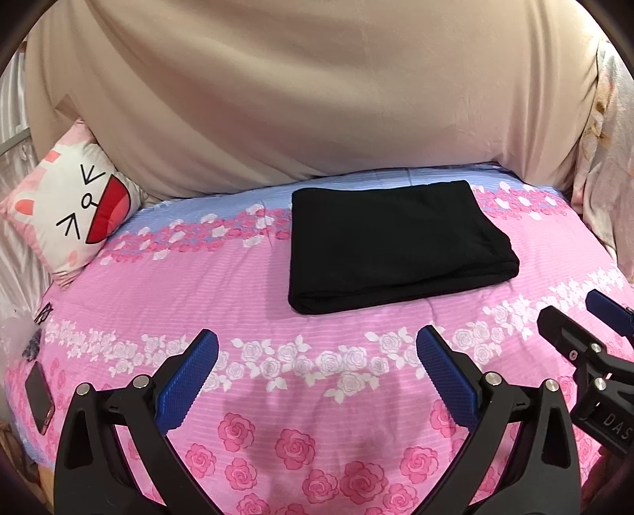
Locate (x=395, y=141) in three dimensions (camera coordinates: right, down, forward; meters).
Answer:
(0.149, -0.215, 0.399)

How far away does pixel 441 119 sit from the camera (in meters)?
0.347

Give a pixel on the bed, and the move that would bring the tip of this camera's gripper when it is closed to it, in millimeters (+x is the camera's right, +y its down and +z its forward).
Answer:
(238, 285), offset (-103, 3, 185)

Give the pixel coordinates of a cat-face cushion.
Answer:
(75, 206)

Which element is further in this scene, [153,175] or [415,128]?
[153,175]

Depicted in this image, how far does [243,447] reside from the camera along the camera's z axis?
159mm

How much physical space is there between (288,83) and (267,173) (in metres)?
0.218

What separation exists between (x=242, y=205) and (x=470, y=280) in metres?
0.438

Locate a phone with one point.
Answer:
[40,396]

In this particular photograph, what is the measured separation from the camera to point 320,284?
0.813 ft

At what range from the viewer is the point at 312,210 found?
1.121 feet

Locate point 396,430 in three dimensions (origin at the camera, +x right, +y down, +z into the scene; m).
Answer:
(0.068, 0.146, 0.160)

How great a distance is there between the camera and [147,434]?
0.125 ft

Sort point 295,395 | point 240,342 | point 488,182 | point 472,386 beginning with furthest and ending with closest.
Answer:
point 488,182 → point 240,342 → point 295,395 → point 472,386

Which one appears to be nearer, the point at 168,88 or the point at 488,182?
the point at 168,88

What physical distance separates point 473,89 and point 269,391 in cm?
55.1

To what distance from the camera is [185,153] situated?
1.435 ft

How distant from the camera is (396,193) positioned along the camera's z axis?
1.159ft

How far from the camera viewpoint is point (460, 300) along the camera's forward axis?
24.9 cm

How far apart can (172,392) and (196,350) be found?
0.025 meters
